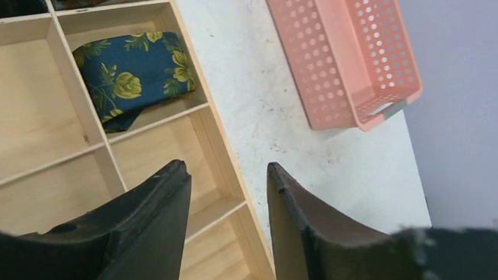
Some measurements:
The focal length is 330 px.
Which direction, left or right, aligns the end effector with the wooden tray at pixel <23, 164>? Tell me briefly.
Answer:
Hmm, left.
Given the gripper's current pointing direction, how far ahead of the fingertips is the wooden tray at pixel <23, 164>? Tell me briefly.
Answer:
About 0.065 m along the axis.
